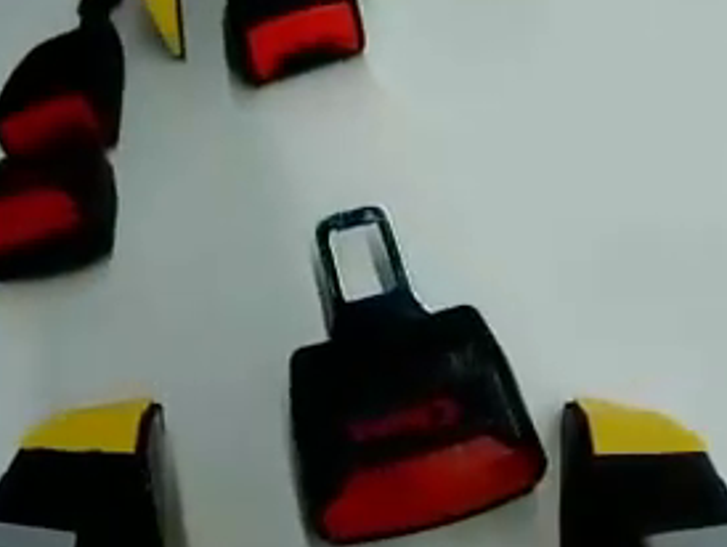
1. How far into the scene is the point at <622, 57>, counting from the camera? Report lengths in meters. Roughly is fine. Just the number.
0.21
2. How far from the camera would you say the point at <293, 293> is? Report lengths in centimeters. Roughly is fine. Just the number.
17
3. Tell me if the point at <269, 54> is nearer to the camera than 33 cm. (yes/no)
yes
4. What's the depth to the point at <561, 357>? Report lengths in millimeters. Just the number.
147
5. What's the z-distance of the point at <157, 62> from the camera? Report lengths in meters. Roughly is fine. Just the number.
0.25
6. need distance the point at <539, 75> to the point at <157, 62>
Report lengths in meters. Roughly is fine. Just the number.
0.18
